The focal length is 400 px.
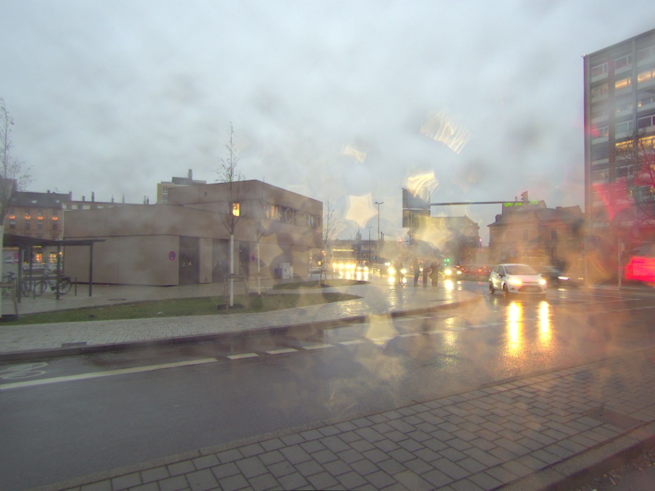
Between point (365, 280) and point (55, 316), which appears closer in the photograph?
point (55, 316)

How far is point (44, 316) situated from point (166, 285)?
12292 millimetres

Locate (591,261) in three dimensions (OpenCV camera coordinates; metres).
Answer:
(39.98, 2.37, 62.25)

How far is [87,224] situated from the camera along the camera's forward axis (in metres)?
25.2

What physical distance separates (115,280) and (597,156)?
262 feet

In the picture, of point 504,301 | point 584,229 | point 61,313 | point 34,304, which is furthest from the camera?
point 584,229

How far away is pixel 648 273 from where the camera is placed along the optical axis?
25.1m

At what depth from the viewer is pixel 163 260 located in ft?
74.5

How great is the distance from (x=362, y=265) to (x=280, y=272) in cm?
4410

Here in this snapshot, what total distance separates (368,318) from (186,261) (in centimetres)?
1603

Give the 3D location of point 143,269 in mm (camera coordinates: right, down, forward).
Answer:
(-10685, 1312, 23084)

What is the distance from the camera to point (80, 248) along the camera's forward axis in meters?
25.3

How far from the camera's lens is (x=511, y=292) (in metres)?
18.3

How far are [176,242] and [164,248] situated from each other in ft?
2.78

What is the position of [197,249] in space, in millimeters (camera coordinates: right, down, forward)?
(-8250, 269, 25309)

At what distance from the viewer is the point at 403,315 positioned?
10587 millimetres

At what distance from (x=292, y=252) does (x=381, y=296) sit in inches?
845

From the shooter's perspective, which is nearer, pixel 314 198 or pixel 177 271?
pixel 177 271

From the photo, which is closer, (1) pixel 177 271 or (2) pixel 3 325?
(2) pixel 3 325

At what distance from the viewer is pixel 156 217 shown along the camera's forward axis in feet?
74.8

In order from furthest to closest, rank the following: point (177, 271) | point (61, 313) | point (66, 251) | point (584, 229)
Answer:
point (584, 229) → point (66, 251) → point (177, 271) → point (61, 313)

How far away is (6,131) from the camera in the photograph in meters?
10.9

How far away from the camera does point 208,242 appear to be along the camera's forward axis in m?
26.0
